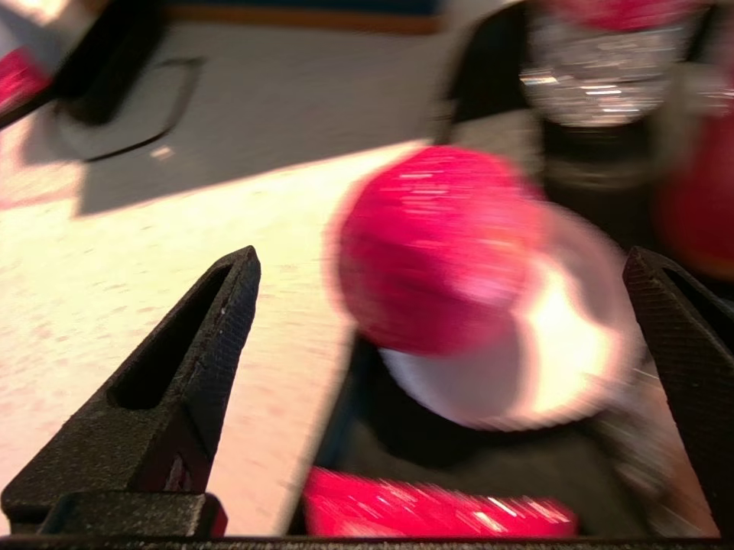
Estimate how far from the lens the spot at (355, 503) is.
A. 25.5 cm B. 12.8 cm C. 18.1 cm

C.

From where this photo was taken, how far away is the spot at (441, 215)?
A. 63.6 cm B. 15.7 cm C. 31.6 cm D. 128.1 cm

B.

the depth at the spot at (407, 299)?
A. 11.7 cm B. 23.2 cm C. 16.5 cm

C.

